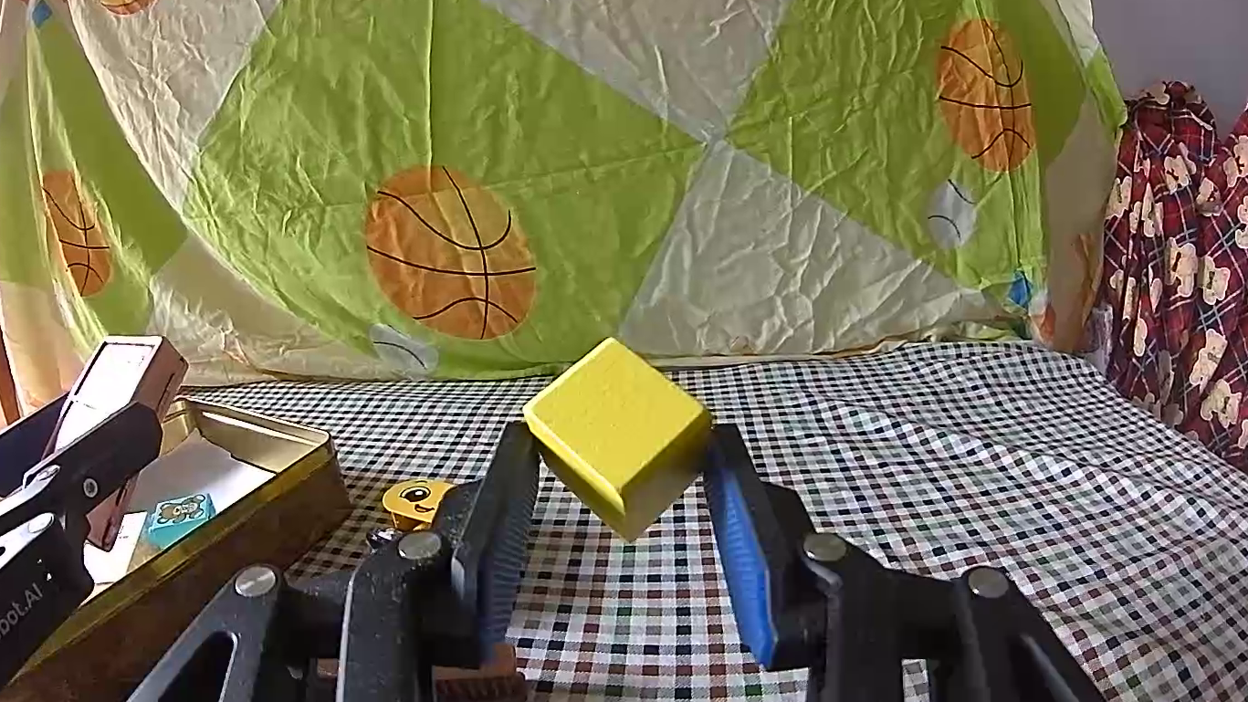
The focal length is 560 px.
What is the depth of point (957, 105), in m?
0.462
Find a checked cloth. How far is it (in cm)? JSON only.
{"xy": [1023, 470], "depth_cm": 28.1}
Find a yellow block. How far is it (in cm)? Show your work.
Location: (623, 433)
Opposite edges: (563, 374), (681, 492)
Apparent size = sqrt((681 - 563)**2 + (492 - 374)**2) = 167 px
Real size ~ 3.3 cm
Depth = focal length * real size / apparent size = 560 * 3.3 / 167 = 11.1 cm
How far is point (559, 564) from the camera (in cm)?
26.3
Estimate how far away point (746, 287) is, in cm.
49.5
